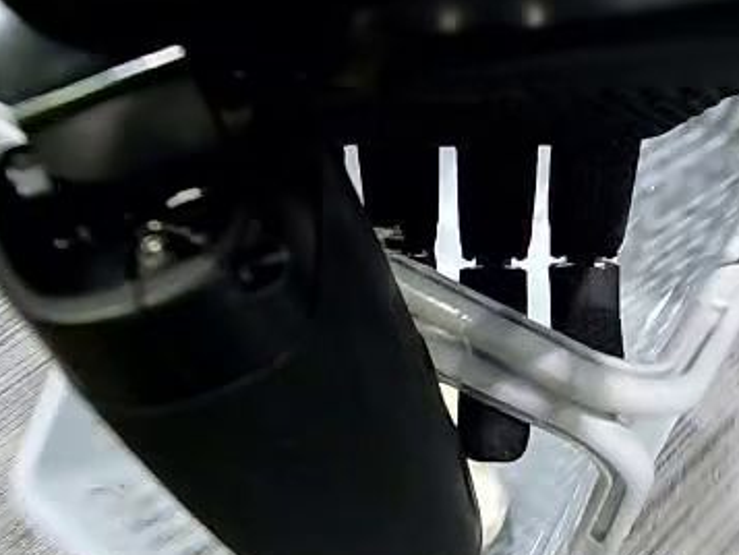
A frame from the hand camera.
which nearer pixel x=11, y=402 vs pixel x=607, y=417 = Pixel x=607, y=417
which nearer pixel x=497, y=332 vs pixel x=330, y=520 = Pixel x=330, y=520
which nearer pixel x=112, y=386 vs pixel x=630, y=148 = Pixel x=112, y=386
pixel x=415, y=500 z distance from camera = 7.6 cm
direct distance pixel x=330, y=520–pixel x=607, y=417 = 6.7 cm
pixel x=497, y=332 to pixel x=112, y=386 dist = 6.8 cm
